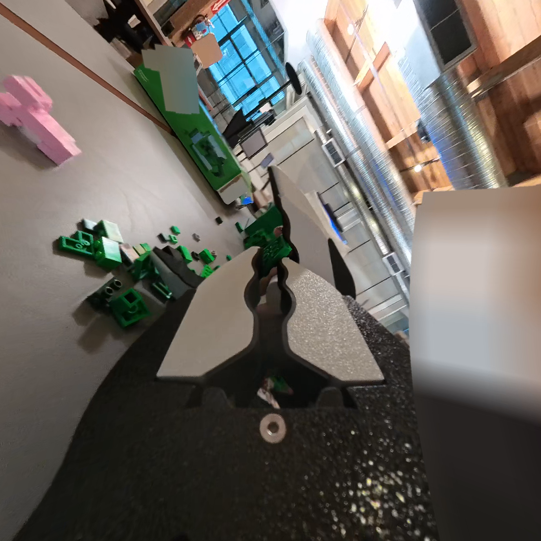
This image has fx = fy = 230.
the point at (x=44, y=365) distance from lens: 85 millimetres
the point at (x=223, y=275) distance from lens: 104 millimetres
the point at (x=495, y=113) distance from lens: 2655 millimetres
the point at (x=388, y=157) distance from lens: 4386 millimetres
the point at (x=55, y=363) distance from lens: 89 millimetres
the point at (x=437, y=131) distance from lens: 2400 millimetres
